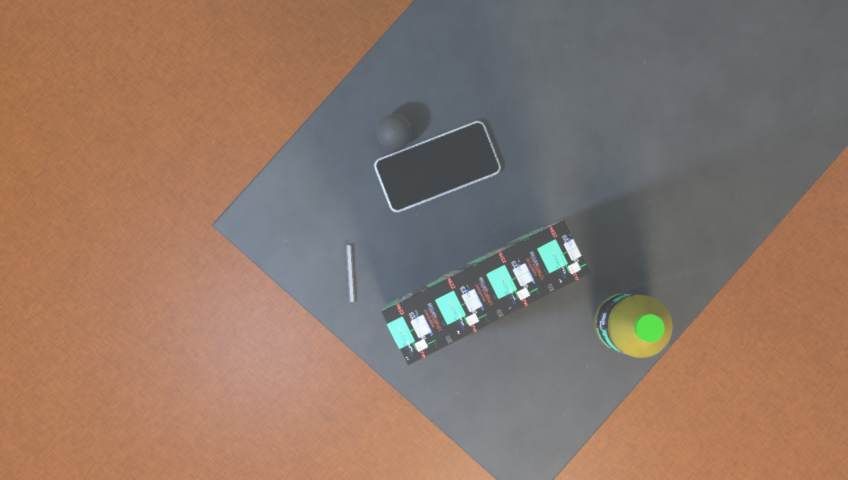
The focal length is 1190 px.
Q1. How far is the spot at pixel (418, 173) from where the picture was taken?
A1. 1.44 m from the camera.

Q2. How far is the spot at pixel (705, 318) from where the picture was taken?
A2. 2.38 m from the camera.

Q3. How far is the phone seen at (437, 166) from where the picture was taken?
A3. 1.44 m from the camera.

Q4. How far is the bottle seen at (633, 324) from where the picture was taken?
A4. 1.30 m from the camera.

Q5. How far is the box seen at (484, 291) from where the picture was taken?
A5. 1.16 m from the camera.

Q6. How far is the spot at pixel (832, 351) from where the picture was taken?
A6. 2.38 m from the camera.

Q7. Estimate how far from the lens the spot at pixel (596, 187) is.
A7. About 1.45 m from the camera.

